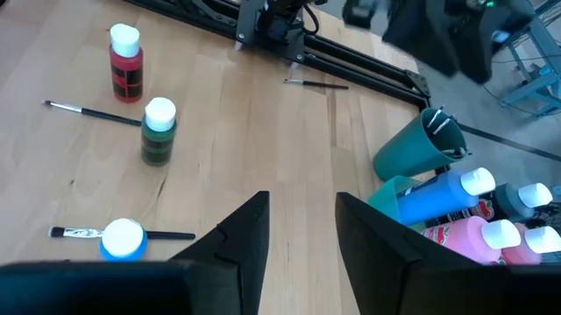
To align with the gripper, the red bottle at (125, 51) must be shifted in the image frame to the right.
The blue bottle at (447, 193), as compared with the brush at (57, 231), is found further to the right in the image.
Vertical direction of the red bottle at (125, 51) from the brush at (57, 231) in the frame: up
